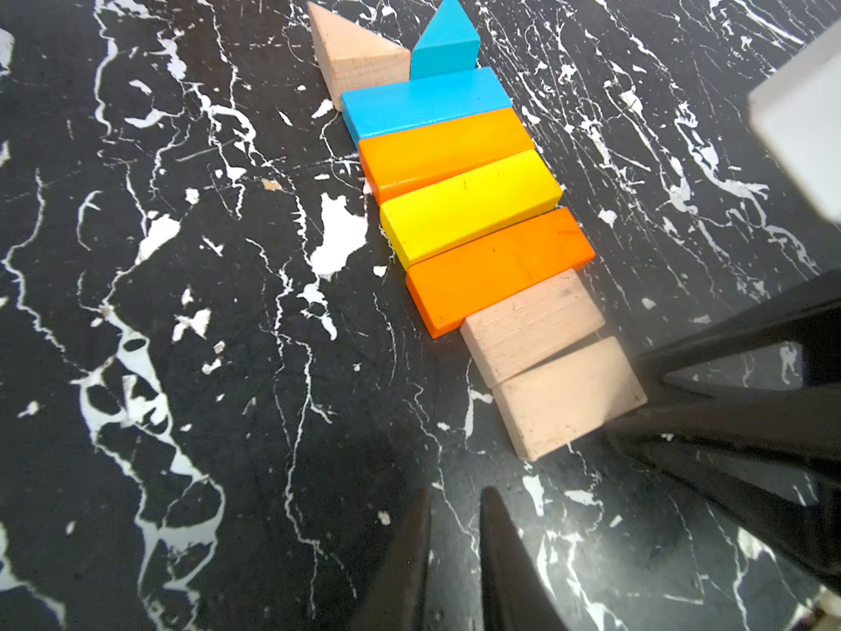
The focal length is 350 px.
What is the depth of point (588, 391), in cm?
14.8
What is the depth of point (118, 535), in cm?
11.5
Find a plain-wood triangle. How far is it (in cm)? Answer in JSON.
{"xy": [357, 55], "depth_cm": 17.0}
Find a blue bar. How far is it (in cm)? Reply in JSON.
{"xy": [428, 102], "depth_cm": 18.7}
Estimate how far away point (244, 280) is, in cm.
15.1
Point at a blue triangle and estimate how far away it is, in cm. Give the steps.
Position in the image: (448, 47)
Edges: (419, 40), (480, 40)
Apparent size = 480 − 419 = 61 px
Physical size ≈ 3.3 cm
Distance from the camera = focal length × physical size ÷ apparent size = 350 × 3.3 ÷ 61 = 18.9 cm
